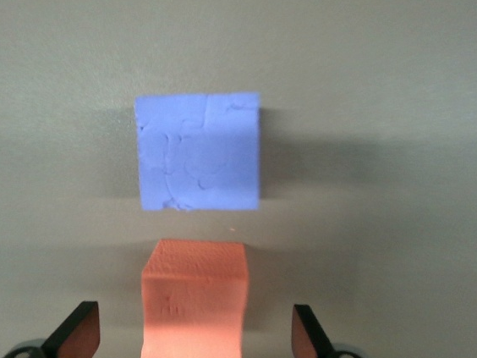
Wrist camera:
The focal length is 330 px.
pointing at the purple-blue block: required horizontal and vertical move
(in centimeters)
Right by 0.1cm; up by 9.1cm
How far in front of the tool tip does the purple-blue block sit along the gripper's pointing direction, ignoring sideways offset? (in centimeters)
Around 0.8cm
